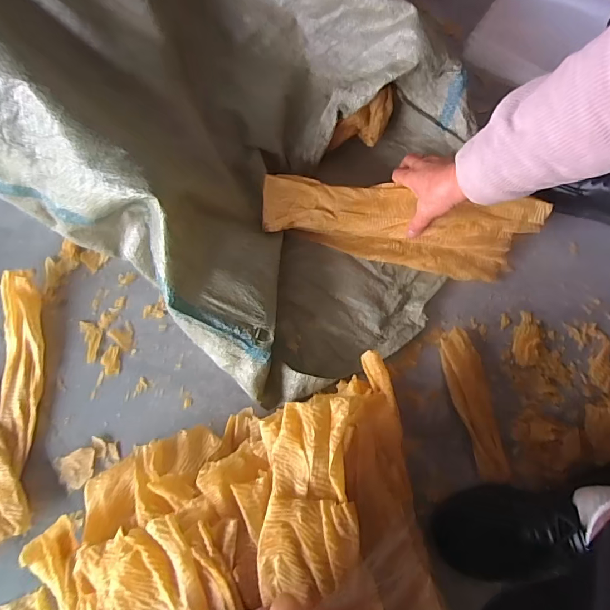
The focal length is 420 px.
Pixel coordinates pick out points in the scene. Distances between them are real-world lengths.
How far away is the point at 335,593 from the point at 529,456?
11.68 inches

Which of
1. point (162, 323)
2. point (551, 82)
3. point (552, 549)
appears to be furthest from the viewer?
point (162, 323)

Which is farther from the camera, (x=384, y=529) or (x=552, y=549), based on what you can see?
(x=552, y=549)

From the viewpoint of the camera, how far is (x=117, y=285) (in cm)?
60.7

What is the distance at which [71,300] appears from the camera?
0.599 meters

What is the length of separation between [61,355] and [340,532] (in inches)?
17.14

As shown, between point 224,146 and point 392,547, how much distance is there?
0.486 m

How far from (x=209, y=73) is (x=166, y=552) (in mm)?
506

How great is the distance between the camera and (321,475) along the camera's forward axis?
1.134 feet

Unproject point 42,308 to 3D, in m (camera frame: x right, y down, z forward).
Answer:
(-0.341, 0.003, 0.598)

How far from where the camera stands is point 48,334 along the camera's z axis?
1.941 ft

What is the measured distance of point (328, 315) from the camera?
558mm

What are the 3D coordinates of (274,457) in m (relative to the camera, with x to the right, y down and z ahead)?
(-0.021, 0.121, 0.343)

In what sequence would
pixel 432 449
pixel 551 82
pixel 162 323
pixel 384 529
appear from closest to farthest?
1. pixel 551 82
2. pixel 384 529
3. pixel 432 449
4. pixel 162 323

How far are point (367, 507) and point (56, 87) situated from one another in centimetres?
48.7

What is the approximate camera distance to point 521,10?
0.627m

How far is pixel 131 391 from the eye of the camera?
56.7 cm

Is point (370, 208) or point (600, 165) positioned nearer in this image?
point (600, 165)

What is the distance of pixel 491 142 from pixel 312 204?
243mm

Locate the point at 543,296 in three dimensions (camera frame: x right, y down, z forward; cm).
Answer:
(33.3, -1.2, 54.3)

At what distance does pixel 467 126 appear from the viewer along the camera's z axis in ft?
1.726

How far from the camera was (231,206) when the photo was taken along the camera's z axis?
21.19 inches
